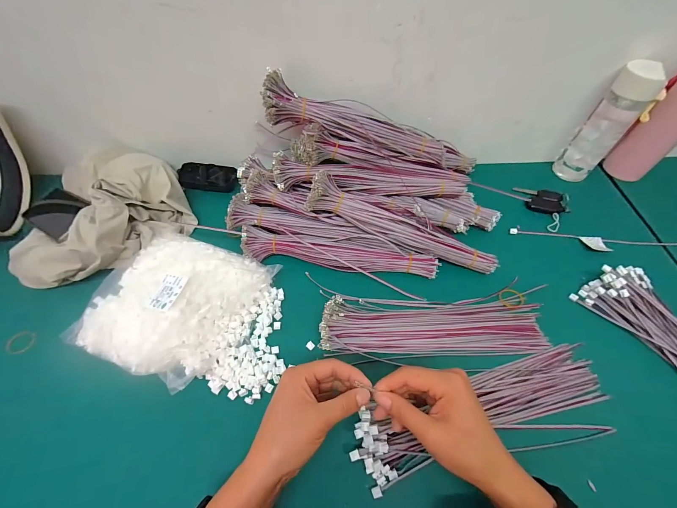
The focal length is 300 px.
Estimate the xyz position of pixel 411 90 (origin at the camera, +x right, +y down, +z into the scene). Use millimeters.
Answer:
(115, -259, 469)

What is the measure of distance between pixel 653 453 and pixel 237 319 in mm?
567

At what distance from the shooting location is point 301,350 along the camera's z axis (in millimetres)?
394

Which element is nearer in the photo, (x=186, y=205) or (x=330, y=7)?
(x=330, y=7)

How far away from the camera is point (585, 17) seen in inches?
16.42

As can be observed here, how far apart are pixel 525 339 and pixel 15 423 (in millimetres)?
988

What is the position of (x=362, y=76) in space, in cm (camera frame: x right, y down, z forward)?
(3.6, -26.3, 44.2)

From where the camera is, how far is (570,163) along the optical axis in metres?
0.555

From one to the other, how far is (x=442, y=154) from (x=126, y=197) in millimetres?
504

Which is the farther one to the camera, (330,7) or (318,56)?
(318,56)

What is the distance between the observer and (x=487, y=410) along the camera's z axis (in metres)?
0.347

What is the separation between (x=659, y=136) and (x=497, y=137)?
246mm

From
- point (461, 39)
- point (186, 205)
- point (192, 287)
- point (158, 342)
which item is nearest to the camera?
point (158, 342)

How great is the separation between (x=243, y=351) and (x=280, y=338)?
4.9 centimetres

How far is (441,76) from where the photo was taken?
468mm

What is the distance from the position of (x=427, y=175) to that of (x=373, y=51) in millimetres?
196

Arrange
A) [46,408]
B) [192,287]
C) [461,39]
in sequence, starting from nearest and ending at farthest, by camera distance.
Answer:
[192,287] < [461,39] < [46,408]

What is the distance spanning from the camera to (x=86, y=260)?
16.65 inches

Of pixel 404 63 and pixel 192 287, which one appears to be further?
pixel 404 63

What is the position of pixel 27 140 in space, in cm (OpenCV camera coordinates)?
(-53.3, -19.4, 50.9)

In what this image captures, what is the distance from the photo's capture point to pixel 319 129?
428 millimetres

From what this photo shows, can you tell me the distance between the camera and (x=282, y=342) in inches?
15.75

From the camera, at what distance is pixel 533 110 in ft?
1.686
